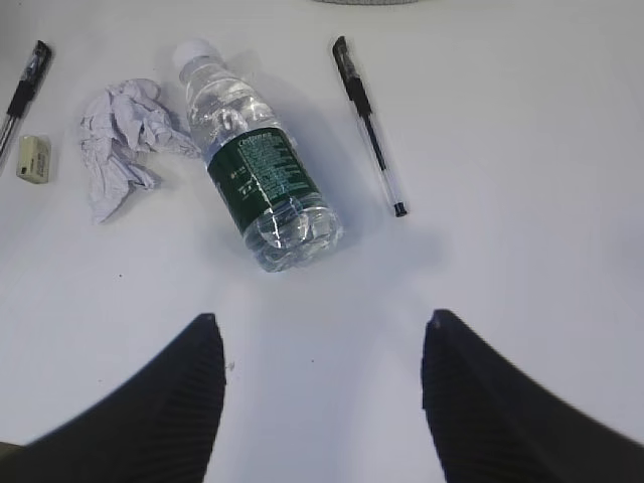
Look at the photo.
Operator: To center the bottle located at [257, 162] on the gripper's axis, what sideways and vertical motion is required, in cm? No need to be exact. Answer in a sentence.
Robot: To center the bottle located at [257, 162] on the tool axis, the gripper moves 4 centimeters left and 2 centimeters down.
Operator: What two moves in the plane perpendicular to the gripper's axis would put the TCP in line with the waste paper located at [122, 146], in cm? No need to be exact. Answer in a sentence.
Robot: To center the waste paper located at [122, 146] on the tool axis, the gripper moves 14 centimeters left and 3 centimeters down.
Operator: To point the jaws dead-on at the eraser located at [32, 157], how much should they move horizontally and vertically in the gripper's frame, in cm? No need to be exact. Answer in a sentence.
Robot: In the end effector's frame, pointing the fingers straight at the eraser located at [32, 157] calls for a shift of 21 centimeters left and 4 centimeters down.
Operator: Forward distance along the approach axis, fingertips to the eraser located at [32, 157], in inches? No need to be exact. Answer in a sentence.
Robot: The approach-axis offset between the TCP and the eraser located at [32, 157] is 11 inches.
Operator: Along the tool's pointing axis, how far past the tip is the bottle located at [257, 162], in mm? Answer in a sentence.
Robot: The approach-axis offset between the TCP and the bottle located at [257, 162] is 203 millimeters.
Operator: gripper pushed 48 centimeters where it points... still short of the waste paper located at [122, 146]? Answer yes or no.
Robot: No.
